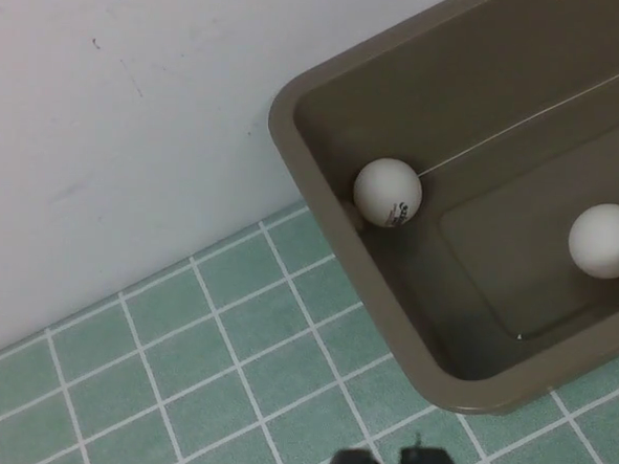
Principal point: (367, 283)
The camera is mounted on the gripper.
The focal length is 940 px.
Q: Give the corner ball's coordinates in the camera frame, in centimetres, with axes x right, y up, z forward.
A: (1.1, 5.1, 53.5)
